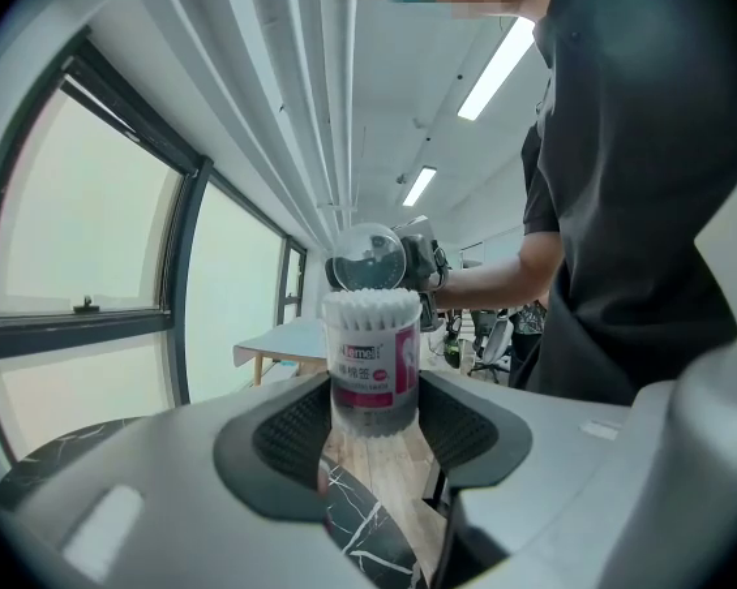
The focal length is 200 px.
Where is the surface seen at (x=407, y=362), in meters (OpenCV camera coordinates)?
(0.020, 0.035, 0.097)

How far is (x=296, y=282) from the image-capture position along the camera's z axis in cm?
324.0

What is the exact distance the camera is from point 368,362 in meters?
0.093

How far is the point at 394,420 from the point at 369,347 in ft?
0.162

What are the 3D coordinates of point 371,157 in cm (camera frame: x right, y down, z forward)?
(3.2, -219.2, 270.4)

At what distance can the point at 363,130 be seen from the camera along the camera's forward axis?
212.4 centimetres

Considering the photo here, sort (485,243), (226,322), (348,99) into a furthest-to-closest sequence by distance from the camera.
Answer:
(485,243) → (226,322) → (348,99)

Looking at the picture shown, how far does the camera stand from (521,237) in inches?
106.98

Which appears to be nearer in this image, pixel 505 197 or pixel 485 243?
pixel 505 197

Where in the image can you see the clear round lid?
(367, 256)

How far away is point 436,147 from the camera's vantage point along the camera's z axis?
8.045 feet

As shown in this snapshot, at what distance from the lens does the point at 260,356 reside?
1136mm

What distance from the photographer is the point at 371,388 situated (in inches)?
3.80

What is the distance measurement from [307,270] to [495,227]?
366.5 cm

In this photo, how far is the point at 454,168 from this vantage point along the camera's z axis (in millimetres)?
2897

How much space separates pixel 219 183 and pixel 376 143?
2.307 metres

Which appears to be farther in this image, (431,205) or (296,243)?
(431,205)

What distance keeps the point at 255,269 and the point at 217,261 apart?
0.603 metres
